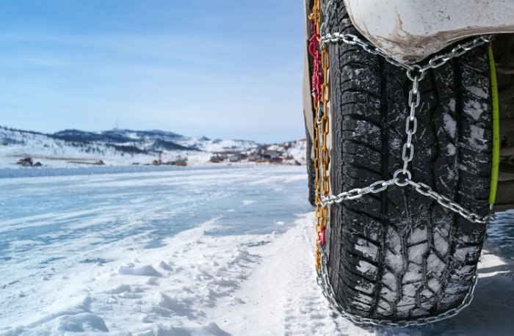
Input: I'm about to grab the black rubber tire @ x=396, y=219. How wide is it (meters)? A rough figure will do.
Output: 0.25
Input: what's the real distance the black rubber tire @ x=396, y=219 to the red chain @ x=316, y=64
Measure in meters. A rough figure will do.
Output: 0.37
